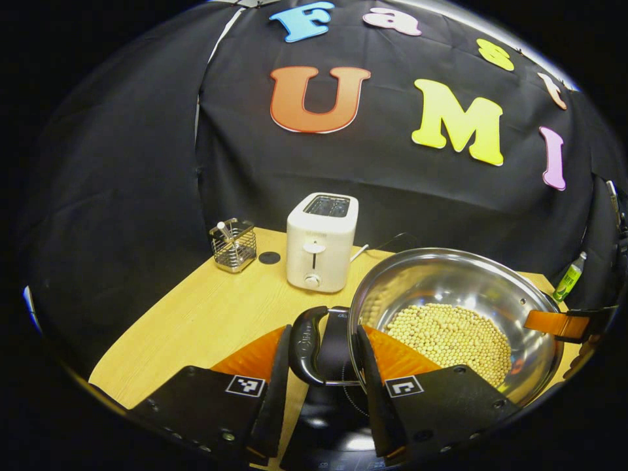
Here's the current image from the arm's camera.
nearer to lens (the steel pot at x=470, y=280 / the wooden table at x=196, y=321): the steel pot
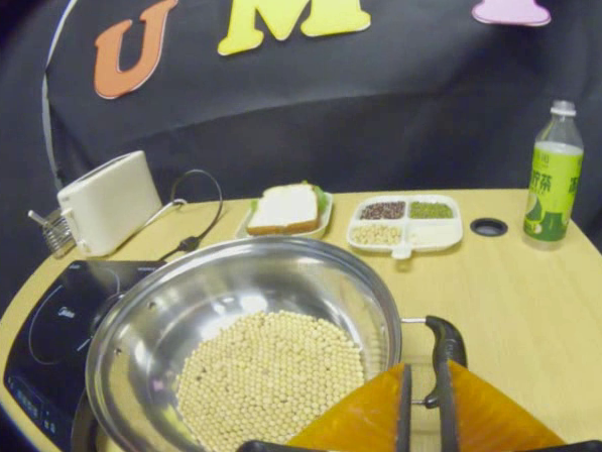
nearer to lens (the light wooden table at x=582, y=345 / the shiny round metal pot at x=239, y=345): the light wooden table
